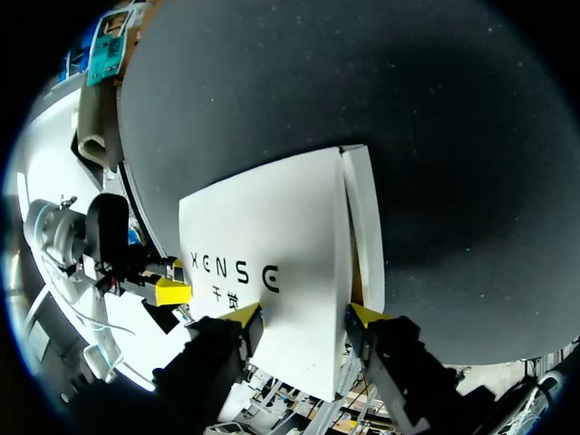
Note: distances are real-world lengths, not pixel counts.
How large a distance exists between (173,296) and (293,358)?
0.13m

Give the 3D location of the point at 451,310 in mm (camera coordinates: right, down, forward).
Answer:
(133, 70, 119)

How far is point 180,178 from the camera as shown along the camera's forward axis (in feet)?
0.77

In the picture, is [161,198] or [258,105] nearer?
[258,105]

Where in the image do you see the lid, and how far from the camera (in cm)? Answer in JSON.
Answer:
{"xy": [272, 227], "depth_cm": 10.8}

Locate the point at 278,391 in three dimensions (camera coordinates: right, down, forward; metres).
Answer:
(-0.461, 3.162, 2.735)

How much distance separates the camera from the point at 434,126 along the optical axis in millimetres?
74

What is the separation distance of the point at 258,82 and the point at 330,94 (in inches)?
2.38

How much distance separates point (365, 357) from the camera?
0.231 ft

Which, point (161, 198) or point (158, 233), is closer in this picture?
point (161, 198)

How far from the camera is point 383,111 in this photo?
0.279 feet

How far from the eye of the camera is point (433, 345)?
0.15 metres

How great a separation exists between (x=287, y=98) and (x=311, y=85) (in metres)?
0.02

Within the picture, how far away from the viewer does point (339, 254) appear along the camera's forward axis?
91mm

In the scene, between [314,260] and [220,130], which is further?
[220,130]

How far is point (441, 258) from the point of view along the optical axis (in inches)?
4.24

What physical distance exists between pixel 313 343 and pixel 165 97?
34.0cm

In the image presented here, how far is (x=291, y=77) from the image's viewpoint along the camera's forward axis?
9.8 centimetres
